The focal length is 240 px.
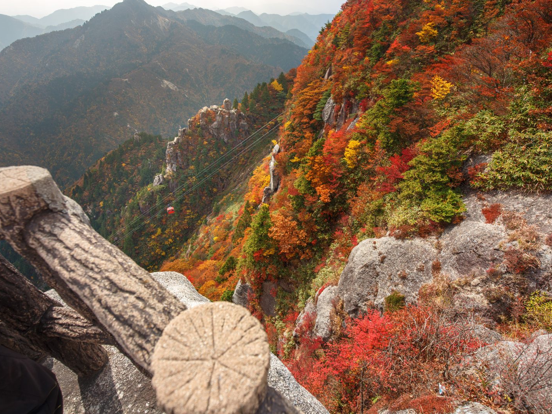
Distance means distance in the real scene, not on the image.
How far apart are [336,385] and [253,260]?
10729mm

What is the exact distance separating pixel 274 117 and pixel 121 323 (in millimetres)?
62298

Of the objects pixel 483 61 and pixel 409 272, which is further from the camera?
pixel 483 61

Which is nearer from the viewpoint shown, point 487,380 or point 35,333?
point 35,333

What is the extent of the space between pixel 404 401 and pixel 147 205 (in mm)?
68930

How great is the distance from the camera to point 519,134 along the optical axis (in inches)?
332

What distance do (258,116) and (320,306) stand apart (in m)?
57.0

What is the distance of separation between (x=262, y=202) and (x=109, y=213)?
73.1 meters

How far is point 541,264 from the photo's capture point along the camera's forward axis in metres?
6.90

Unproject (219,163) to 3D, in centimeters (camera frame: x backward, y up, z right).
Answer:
(-5722, 1040, -1365)

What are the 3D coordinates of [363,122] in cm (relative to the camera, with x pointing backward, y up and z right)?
(-1540, 548, 564)

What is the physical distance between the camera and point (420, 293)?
8.49 meters

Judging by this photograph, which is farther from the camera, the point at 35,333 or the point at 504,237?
the point at 504,237

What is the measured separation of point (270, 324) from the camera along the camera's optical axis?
53.6ft

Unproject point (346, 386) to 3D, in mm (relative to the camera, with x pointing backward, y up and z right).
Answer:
(-7524, -5656, 2228)

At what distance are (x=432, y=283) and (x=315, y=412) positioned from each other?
5.77 metres

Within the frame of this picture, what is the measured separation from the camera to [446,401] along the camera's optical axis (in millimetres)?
5190

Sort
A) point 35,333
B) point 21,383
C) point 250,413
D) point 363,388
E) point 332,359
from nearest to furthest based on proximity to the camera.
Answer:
point 250,413
point 21,383
point 35,333
point 363,388
point 332,359

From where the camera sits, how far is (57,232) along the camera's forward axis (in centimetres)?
241

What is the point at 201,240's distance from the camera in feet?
146

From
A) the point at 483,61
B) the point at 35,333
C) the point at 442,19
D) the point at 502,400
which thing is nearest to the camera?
the point at 35,333

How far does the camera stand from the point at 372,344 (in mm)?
7366

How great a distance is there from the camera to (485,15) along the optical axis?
15709 mm
